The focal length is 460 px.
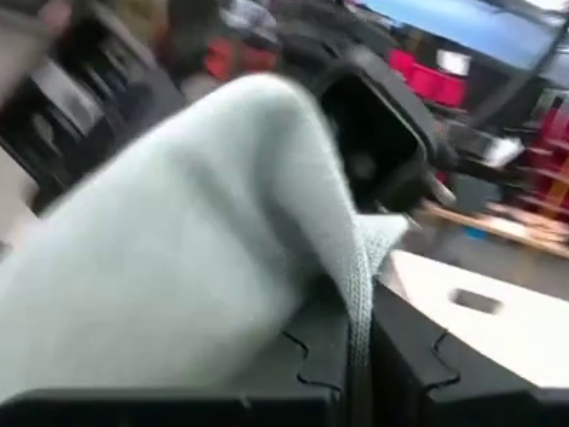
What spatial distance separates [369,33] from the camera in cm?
21.7

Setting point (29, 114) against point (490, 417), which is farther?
point (29, 114)

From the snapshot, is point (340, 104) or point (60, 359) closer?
point (60, 359)

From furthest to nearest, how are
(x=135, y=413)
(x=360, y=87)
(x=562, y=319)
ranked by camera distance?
(x=562, y=319) > (x=360, y=87) > (x=135, y=413)

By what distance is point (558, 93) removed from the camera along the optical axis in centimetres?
415.1

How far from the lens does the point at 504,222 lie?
2147mm

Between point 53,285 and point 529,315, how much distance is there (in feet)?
2.303

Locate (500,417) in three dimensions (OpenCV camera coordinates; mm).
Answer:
(18, 17, 38)

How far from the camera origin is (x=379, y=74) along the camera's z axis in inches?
6.46

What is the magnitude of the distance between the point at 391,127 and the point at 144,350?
11.2 centimetres

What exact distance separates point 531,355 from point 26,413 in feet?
2.516

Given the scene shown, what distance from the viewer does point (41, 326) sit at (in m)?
0.082

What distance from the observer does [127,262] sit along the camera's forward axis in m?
0.087

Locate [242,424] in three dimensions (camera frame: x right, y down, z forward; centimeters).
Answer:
(-0.3, 1.6, 3.4)

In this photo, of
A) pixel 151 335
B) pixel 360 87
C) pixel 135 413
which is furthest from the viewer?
pixel 360 87

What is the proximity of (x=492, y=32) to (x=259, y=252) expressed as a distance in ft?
15.718

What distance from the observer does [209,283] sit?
0.092 m

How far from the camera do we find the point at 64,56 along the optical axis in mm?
169

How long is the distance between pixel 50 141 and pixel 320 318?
0.449 feet

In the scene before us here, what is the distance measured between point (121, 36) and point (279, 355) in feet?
0.477

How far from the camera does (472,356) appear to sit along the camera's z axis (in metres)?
0.065

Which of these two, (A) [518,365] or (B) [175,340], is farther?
(A) [518,365]

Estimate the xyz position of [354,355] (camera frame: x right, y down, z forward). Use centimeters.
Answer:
(1.3, 2.5, 8.2)
